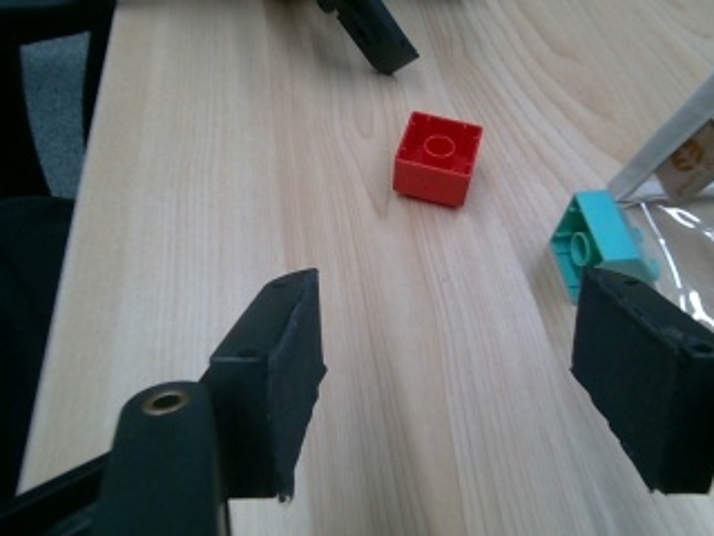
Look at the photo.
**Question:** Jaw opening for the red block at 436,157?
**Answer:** Approximately 1.2 in

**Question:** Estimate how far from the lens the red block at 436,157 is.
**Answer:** Approximately 7.8 in

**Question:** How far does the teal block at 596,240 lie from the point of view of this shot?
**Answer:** Approximately 6.6 in

